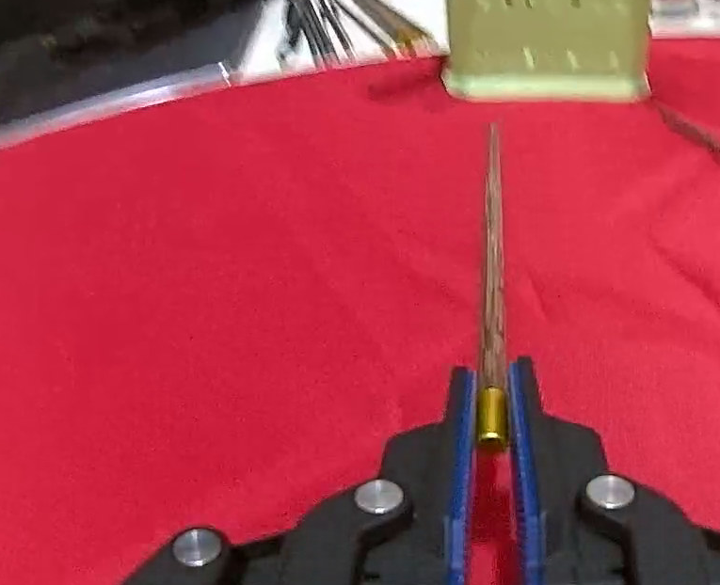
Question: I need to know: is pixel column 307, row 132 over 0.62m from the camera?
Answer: No

